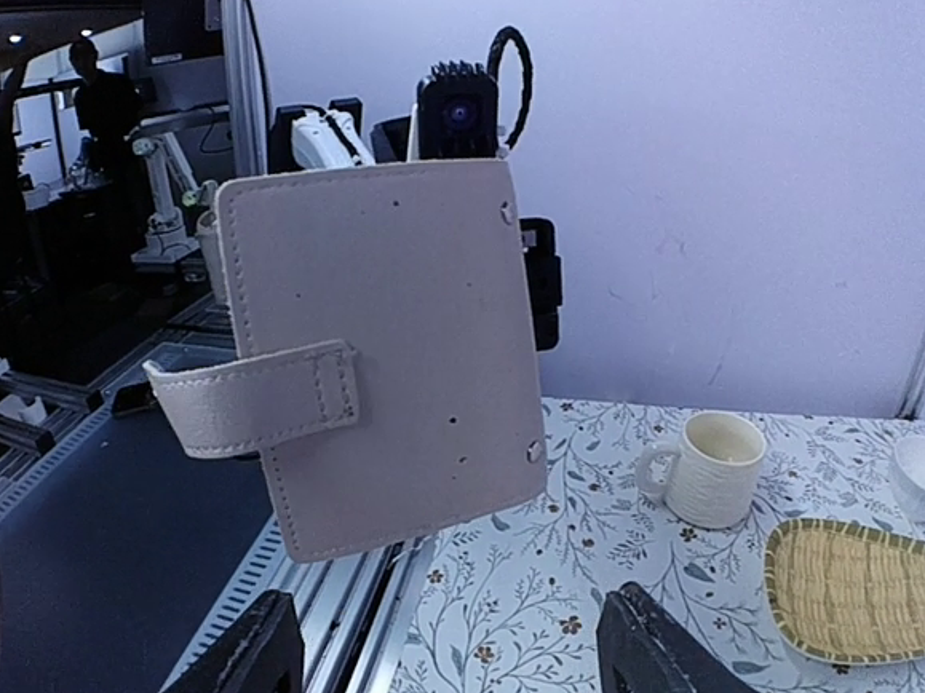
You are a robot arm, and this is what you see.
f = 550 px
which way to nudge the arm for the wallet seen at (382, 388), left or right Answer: Left, judging by the image.
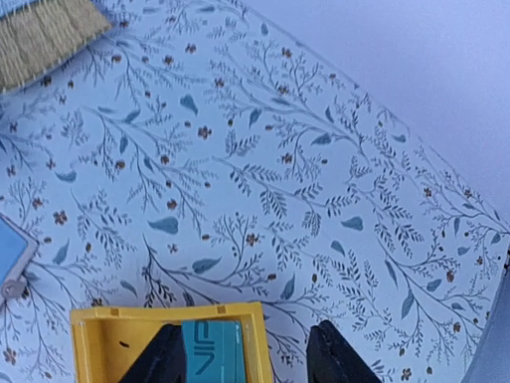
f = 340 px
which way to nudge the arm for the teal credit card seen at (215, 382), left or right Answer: Left, judging by the image.
